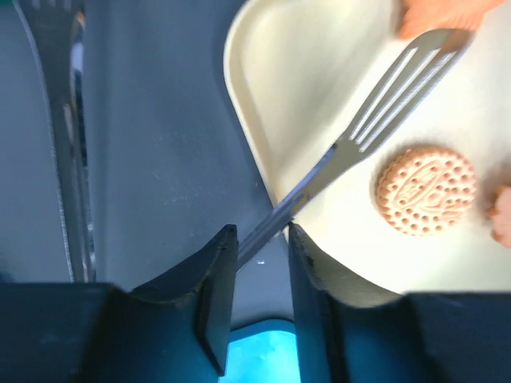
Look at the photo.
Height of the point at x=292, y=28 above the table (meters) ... 0.00
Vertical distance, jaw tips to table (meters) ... 0.03
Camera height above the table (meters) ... 0.16
